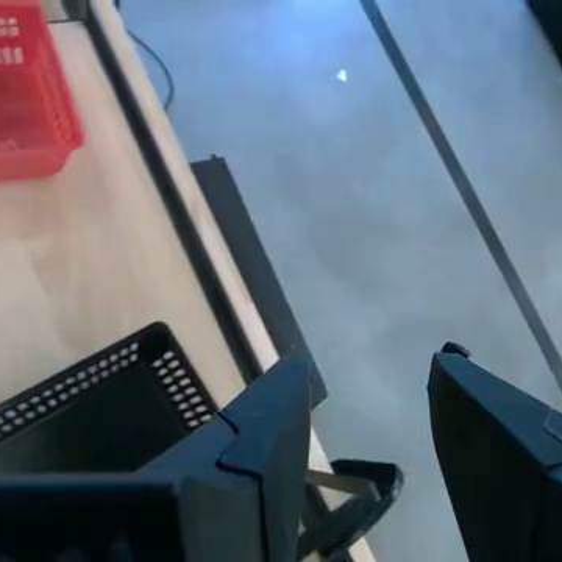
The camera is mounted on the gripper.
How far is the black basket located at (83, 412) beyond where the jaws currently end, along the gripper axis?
Around 194 mm forward.
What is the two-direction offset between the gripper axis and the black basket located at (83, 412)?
Move 174 mm to the left and 148 mm down.
